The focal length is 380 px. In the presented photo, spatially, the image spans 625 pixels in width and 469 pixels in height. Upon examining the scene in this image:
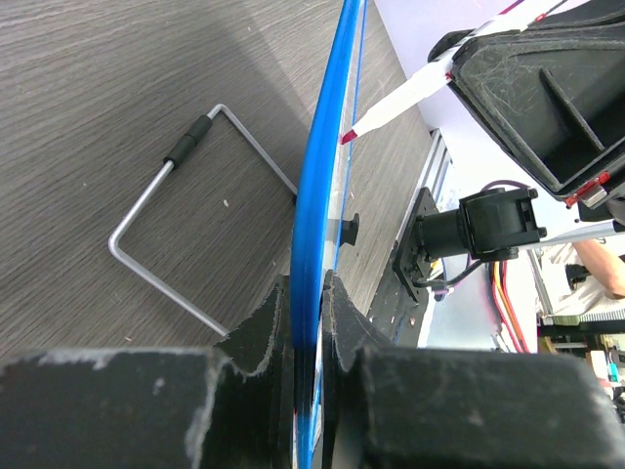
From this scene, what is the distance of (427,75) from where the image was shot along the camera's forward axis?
0.145m

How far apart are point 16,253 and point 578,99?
0.249 m

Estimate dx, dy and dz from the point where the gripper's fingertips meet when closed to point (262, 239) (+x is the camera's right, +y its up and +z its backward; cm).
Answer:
(-3.6, 1.6, -14.6)

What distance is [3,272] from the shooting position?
163 millimetres

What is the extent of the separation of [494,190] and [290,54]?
287 mm

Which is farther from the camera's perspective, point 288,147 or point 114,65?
point 288,147

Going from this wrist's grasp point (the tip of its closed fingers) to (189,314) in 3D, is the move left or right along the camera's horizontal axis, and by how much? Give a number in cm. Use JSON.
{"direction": "left", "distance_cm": 7.1}

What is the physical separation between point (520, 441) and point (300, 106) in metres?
0.379

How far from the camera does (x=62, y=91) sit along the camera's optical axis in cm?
19.7

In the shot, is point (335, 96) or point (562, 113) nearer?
point (335, 96)

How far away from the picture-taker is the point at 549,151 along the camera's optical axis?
0.170 meters

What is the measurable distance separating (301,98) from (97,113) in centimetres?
21.6

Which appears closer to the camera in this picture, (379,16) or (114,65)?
(114,65)

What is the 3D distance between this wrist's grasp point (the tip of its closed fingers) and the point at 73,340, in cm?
11.7

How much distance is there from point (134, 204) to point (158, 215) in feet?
0.051

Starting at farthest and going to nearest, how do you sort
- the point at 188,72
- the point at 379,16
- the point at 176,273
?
the point at 379,16, the point at 188,72, the point at 176,273

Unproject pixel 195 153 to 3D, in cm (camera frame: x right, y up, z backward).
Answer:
(-8.0, 5.6, -25.9)

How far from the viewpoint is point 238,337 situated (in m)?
0.086

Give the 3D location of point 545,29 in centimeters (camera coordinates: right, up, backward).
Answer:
(9.0, 8.0, -14.7)

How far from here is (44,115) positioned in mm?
188

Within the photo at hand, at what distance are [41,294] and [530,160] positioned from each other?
8.89 inches

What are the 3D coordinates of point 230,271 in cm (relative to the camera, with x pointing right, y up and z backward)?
(-5.7, -2.4, -26.4)

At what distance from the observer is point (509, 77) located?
14.4 cm

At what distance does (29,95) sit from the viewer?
184mm

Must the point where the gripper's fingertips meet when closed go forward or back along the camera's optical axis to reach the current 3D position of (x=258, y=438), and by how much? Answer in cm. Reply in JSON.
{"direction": "back", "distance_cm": 9.7}

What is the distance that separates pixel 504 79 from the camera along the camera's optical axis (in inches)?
5.67

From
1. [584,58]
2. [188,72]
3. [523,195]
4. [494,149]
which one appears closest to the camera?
[584,58]
